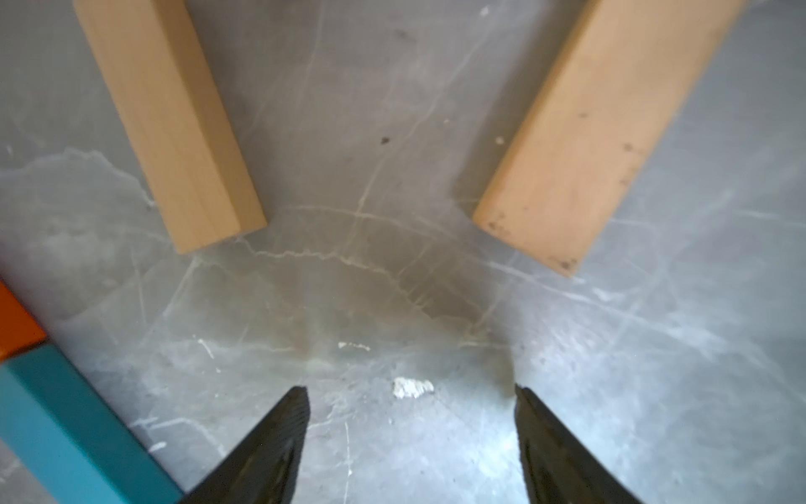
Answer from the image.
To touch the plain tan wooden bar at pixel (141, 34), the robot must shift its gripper three inches left, four inches up and one inch forward.
